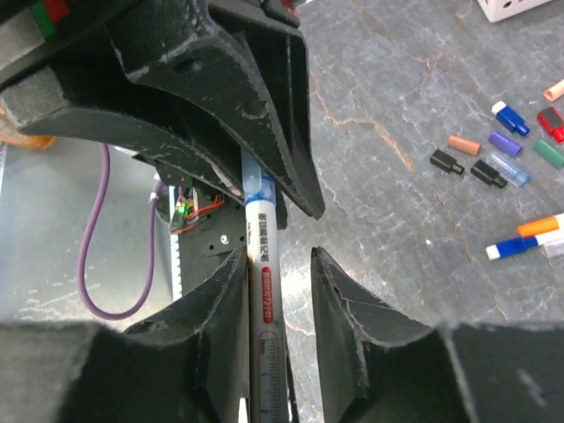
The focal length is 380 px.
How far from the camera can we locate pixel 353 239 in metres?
0.398

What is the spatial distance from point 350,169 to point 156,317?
0.365 meters

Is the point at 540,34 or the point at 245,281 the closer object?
the point at 245,281

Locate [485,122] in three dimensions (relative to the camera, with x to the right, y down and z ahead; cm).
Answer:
(20.8, -9.2, 38.6)

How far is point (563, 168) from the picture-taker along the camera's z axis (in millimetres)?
347

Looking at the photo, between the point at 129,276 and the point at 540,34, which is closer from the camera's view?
the point at 540,34

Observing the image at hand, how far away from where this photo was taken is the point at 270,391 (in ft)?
0.363

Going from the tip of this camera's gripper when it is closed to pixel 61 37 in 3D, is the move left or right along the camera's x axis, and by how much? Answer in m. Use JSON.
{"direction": "left", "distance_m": 0.047}

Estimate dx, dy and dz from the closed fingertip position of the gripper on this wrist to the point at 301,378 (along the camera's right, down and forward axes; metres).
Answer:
(0.020, 0.147, 0.224)

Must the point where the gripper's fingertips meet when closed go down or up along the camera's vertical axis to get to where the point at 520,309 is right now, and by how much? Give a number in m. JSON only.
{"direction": "down", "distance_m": 0.068}

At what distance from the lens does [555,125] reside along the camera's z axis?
350mm

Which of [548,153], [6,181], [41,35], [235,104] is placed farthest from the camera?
[6,181]

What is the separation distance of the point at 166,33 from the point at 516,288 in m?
0.358

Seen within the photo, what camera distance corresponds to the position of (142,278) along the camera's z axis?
478mm

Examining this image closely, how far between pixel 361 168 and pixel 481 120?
0.130m

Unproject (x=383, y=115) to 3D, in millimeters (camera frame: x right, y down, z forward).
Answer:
(116, -109, 431)

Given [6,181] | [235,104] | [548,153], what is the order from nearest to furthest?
[235,104]
[548,153]
[6,181]

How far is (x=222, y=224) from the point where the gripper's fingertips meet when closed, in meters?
0.311

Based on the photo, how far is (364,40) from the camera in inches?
18.62

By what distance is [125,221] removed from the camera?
1.701 ft

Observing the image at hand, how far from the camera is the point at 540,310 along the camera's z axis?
1.047 feet

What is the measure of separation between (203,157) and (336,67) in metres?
0.391

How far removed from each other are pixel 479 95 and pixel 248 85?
0.377 m

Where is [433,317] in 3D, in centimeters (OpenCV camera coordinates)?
(13.9, 9.8, 34.8)

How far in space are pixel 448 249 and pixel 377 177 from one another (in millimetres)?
104

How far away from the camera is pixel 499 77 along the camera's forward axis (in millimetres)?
395
